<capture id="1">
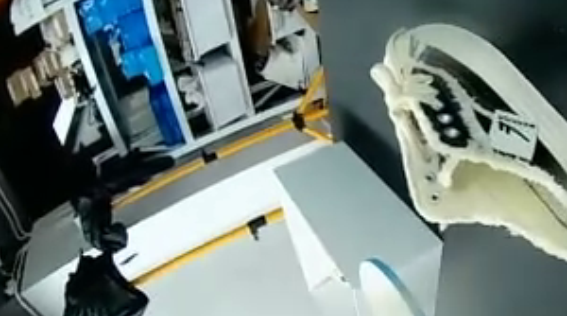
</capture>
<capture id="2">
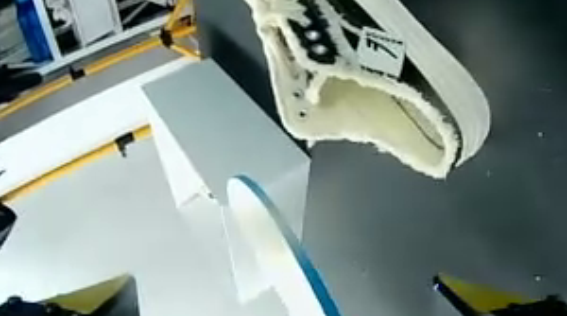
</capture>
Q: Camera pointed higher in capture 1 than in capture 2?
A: yes
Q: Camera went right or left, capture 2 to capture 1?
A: left
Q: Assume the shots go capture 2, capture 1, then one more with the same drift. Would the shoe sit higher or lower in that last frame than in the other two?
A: lower
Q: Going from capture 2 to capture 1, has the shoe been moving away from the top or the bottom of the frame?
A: the top
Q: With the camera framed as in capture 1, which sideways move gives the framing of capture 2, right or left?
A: right
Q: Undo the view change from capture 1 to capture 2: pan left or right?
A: left
